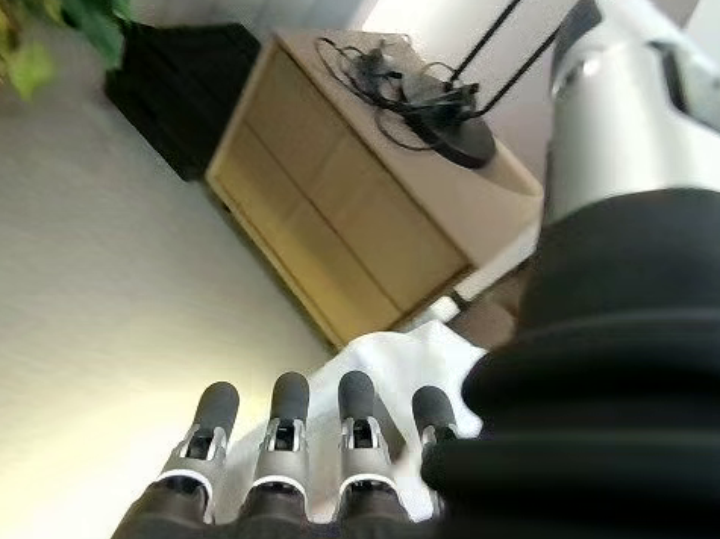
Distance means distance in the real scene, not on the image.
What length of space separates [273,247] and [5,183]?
0.44m

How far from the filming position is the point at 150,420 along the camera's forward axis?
2.036 ft

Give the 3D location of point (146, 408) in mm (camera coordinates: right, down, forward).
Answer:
(-299, 196, 626)

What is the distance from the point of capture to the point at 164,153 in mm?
895

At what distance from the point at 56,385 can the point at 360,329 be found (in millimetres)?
456

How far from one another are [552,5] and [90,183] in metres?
0.86

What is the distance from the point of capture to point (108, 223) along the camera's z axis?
0.76 meters

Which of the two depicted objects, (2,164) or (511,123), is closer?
(2,164)

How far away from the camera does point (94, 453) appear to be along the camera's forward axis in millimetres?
566

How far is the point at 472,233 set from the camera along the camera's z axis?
680mm

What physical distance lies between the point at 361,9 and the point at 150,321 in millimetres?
757

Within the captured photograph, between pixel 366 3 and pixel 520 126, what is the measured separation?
1.326 ft

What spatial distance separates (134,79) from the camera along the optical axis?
873 millimetres

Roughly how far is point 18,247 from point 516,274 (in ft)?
2.76

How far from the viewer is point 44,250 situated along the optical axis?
680 millimetres

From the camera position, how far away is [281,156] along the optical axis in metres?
0.77

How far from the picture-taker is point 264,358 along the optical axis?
76.2 centimetres

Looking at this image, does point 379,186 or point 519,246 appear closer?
point 379,186

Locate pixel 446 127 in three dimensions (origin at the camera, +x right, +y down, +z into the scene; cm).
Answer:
(14.0, -22.9, 77.0)

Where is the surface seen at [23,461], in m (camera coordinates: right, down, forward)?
(-0.405, 0.232, 0.525)

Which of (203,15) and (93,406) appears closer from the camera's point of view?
(93,406)
